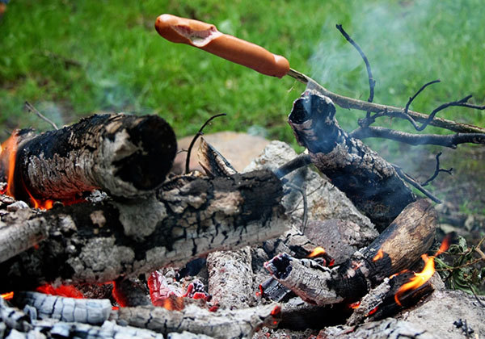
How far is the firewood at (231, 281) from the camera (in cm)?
232.6
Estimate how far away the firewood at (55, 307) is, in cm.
163.4
